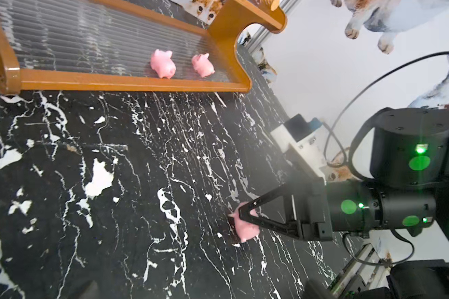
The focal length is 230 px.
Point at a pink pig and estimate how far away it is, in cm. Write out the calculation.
Location: (162, 64)
Endpoints: (162, 77), (164, 51)
Span in the image = sqrt((164 - 162)**2 + (77 - 51)**2) = 26 px
Physical span ~ 3.8 cm
Distance from the camera = focal length * physical span / span in the image = 230 * 3.8 / 26 = 33.6 cm
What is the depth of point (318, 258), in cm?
42.6
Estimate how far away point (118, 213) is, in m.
0.229
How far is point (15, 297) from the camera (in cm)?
15.5
